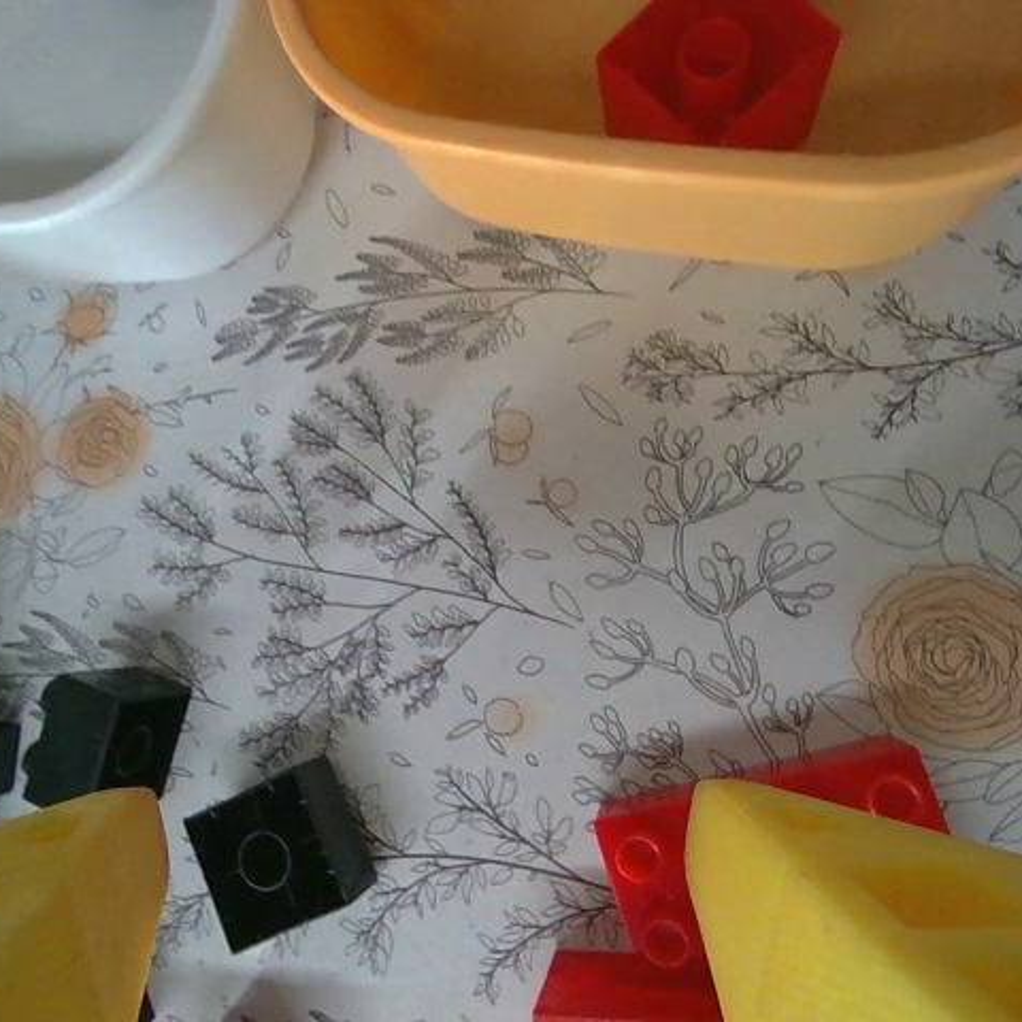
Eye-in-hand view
> If the red block at pixel x=876, y=776 and the red lego at pixel x=697, y=73 were swept leftward together in the camera's view, which of the red lego at pixel x=697, y=73 or the red block at pixel x=876, y=776 would be at the back, liable to be bumped from behind?
the red block
> If the small black plastic cube at pixel x=279, y=850 drifted to the left in the image and the red lego at pixel x=697, y=73 didn't move, would the two get closer horizontally?
no
> If some code reports x(the small black plastic cube at pixel x=279, y=850) > x(the red block at pixel x=876, y=776) for this photo, which way across the image, left or right, does its x-axis run?
left
